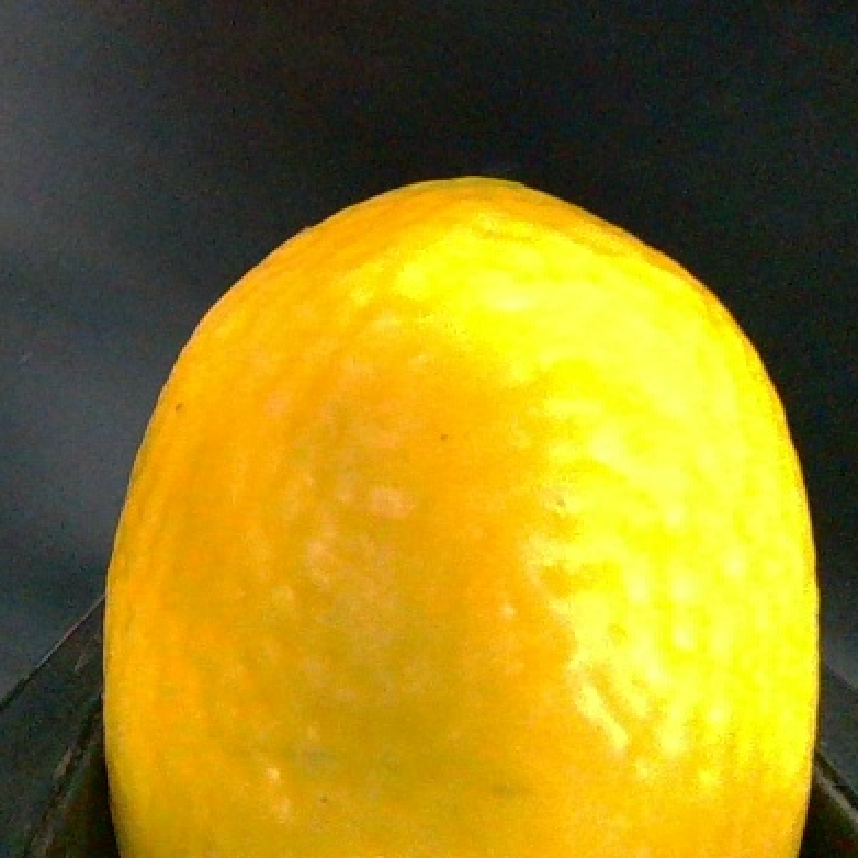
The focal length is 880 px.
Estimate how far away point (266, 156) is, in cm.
18.1
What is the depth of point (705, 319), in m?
0.071
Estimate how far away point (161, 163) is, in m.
0.180
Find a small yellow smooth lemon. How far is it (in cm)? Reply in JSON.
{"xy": [461, 554], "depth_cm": 6.0}
